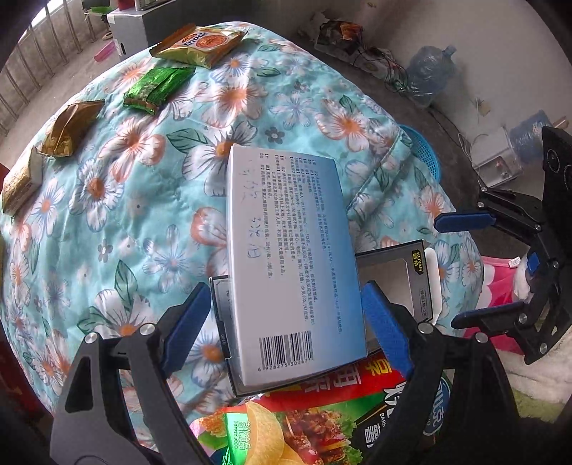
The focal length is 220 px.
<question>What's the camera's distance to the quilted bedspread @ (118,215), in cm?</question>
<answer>The camera is 13.7 cm from the quilted bedspread @ (118,215).</answer>
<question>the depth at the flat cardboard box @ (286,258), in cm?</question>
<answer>Roughly 10.9 cm from the viewpoint.</answer>
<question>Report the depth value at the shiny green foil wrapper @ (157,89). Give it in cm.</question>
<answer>The depth is 15.6 cm.</answer>
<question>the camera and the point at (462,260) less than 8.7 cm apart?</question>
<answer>nope</answer>
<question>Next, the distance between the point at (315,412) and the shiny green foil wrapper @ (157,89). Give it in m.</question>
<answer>I'd say 0.301 m.</answer>
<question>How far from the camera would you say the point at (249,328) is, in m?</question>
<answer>I'd say 0.092 m.</answer>
